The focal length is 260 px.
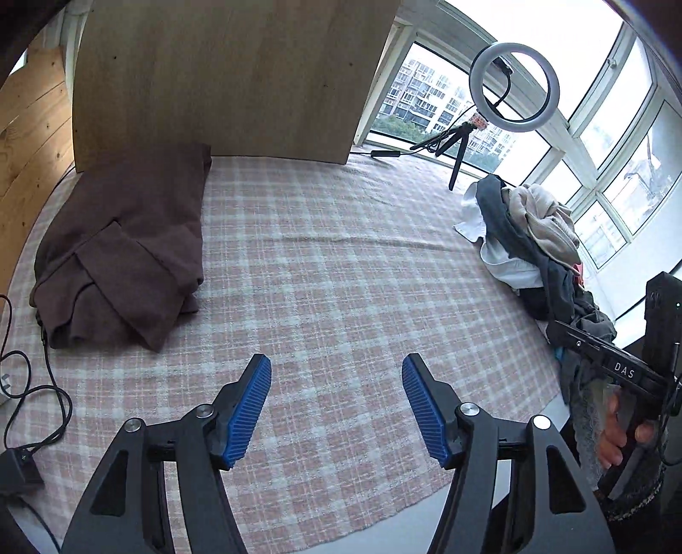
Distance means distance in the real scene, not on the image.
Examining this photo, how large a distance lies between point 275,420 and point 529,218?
560 millimetres

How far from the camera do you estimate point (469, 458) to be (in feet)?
0.171

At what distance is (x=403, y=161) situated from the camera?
0.616m

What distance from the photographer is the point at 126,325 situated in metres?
0.203

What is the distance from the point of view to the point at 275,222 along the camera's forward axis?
1.160 ft

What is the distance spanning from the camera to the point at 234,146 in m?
0.391

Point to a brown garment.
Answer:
[124,252]

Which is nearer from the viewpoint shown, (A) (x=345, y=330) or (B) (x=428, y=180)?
(A) (x=345, y=330)

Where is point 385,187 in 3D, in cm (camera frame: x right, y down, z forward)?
(9.7, -20.5, 50.4)

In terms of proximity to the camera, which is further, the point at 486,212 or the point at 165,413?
the point at 486,212

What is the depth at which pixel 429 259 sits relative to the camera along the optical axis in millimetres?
420

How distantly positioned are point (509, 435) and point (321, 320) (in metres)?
0.245

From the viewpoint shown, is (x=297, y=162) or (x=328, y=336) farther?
(x=297, y=162)

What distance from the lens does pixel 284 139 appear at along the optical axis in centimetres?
41.9

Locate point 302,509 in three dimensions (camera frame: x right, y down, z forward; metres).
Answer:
(-0.033, 0.204, 0.175)

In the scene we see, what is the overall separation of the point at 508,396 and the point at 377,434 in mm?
234

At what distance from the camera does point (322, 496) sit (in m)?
0.188

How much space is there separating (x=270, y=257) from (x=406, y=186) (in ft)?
1.210

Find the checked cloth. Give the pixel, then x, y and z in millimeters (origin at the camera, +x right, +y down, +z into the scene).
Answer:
(323, 264), at (-19, -29, 339)
